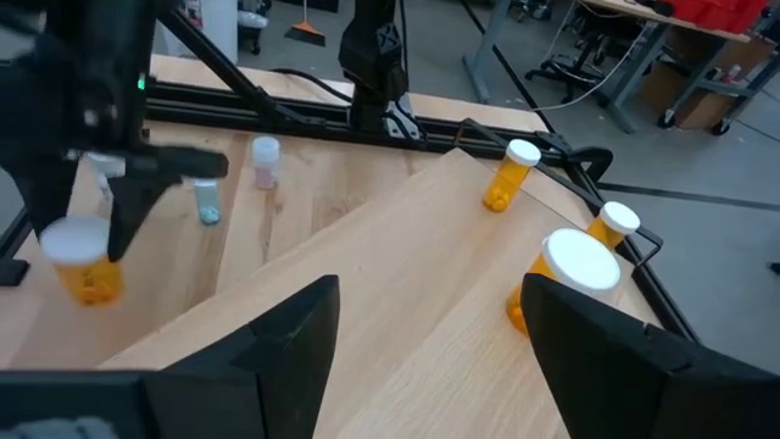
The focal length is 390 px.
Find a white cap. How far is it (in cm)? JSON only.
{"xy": [580, 261], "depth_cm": 22.7}
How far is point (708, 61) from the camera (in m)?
2.797
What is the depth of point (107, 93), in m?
0.246
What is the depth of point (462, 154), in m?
0.395
